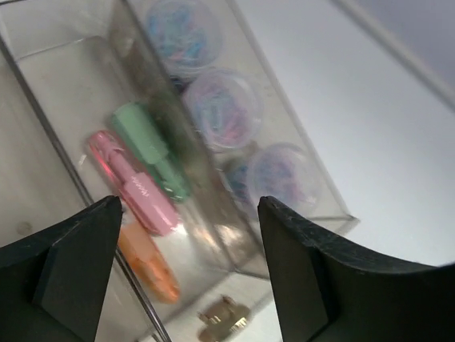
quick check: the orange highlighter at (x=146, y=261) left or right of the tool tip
left

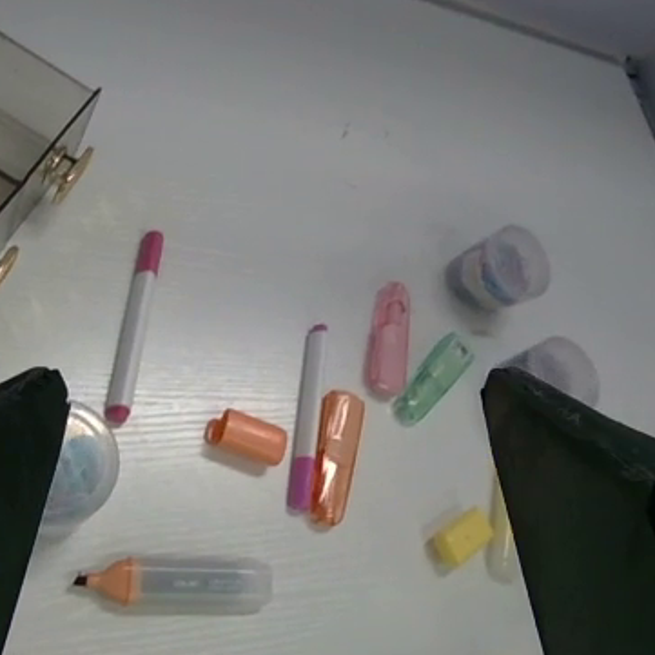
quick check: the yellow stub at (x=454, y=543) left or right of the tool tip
right

